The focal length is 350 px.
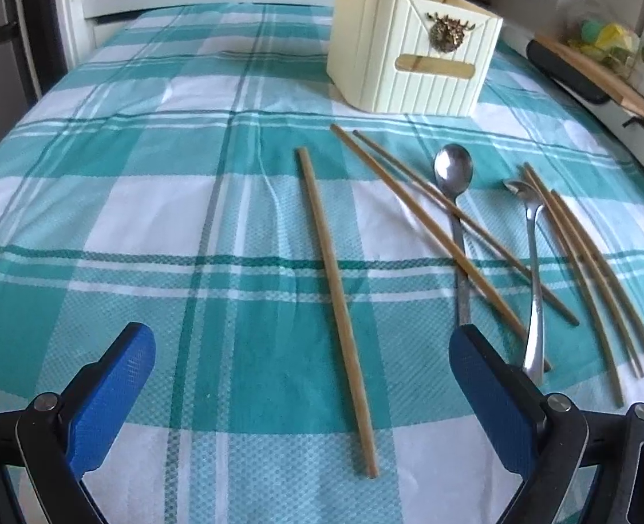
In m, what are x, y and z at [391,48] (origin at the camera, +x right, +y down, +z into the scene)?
(0.066, -0.189, 0.272)

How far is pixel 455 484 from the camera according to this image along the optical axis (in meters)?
0.130

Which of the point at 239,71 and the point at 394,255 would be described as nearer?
the point at 394,255

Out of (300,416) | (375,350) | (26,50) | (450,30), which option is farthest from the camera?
(26,50)

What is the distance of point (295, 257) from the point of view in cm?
20.3

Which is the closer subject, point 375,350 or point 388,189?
point 375,350

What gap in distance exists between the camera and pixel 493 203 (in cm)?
26.2

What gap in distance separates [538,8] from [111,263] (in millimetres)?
1225

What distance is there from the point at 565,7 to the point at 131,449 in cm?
124.0

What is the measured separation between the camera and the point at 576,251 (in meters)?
0.240

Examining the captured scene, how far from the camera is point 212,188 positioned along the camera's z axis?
230 mm

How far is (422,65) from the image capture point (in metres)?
0.291

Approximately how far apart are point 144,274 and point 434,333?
0.531 ft

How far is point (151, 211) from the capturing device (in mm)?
210

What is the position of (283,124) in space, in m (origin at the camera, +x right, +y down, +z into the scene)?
(-0.033, -0.119, 0.291)

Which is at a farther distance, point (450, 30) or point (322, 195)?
point (450, 30)

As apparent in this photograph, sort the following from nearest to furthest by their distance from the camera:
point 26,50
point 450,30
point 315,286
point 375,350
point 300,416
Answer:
point 300,416 < point 375,350 < point 315,286 < point 450,30 < point 26,50

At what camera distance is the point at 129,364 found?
92 millimetres

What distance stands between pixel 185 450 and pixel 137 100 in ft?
1.069

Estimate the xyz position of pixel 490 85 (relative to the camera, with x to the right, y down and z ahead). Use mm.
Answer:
(258, -254, 438)

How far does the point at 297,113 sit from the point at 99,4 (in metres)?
0.668

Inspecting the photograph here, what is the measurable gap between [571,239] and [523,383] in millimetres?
238

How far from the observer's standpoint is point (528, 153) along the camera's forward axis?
1.076 feet
